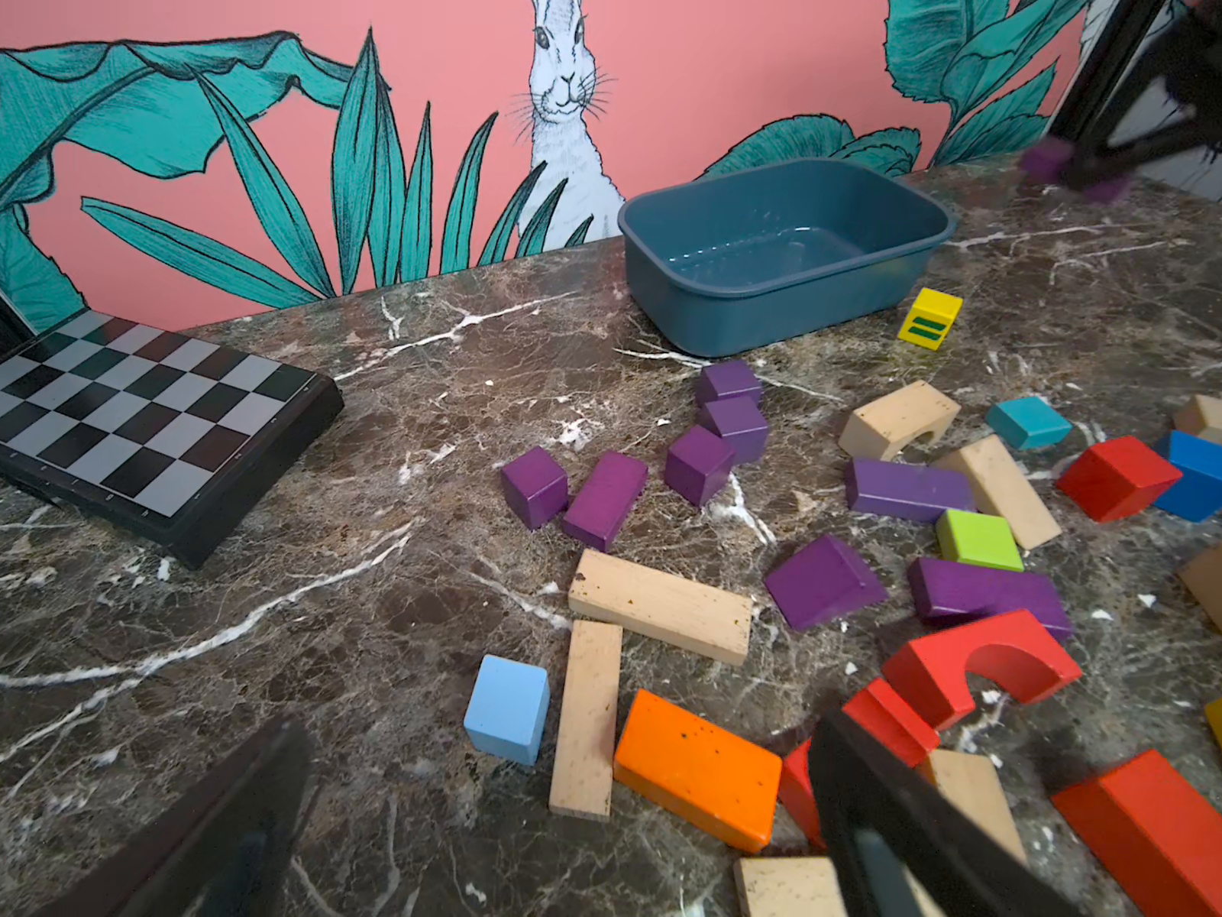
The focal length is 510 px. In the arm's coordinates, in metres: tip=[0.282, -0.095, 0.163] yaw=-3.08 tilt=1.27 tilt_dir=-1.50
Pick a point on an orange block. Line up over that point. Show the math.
Orange block: pixel (683, 762)
Spot straight below the gripper: (578, 877)
Gap right in the image ≈ 0.043 m
Gap up in the image ≈ 0.029 m
Image right, in the arm's axes = (cos(yaw), sin(yaw)) = (cos(-3.08), sin(-3.08)) = (-0.998, -0.062)
Image up, in the arm's axes = (-sin(yaw), cos(yaw)) = (0.062, -0.998)
Move = gap right × image right + gap up × image up = 0.043 × (-0.998, -0.062) + 0.029 × (0.062, -0.998) = (-0.041, -0.032) m
New position = tip + move = (0.282, -0.095) + (-0.041, -0.032) = (0.241, -0.127) m
Distance to move = √((-0.041)² + (-0.032)²) = 0.052 m
Lined up already (within 0.02 m)? 0.052 ≥ 0.02, so no
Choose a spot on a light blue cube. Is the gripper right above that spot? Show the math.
Light blue cube: pixel (509, 695)
Spot straight below the gripper: (578, 877)
Gap right in the image ≈ -0.026 m
Gap up in the image ≈ 0.054 m
Image right, in the arm's axes = (cos(yaw), sin(yaw)) = (cos(-3.08), sin(-3.08)) = (-0.998, -0.062)
Image up, in the arm's axes = (-sin(yaw), cos(yaw)) = (0.062, -0.998)
Move = gap right × image right + gap up × image up = -0.026 × (-0.998, -0.062) + 0.054 × (0.062, -0.998) = (0.029, -0.052) m
New position = tip + move = (0.282, -0.095) + (0.029, -0.052) = (0.311, -0.147) m
Distance to move = √(0.029² + (-0.052)²) = 0.060 m
Lined up (within 0.02 m)? 0.060 ≥ 0.02, so no
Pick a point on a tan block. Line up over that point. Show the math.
Tan block: pixel (912, 412)
Spot straight below the gripper: (578, 877)
Gap right in the image ≈ 0.213 m
Gap up in the image ≈ 0.203 m
Image right, in the arm's axes = (cos(yaw), sin(yaw)) = (cos(-3.08), sin(-3.08)) = (-0.998, -0.062)
Image up, in the arm's axes = (-sin(yaw), cos(yaw)) = (0.062, -0.998)
Move = gap right × image right + gap up × image up = 0.213 × (-0.998, -0.062) + 0.203 × (0.062, -0.998) = (-0.200, -0.216) m
New position = tip + move = (0.282, -0.095) + (-0.200, -0.216) = (0.082, -0.311) m
Distance to move = √((-0.200)² + (-0.216)²) = 0.294 m
Lined up already (within 0.02 m)? 0.294 ≥ 0.02, so no
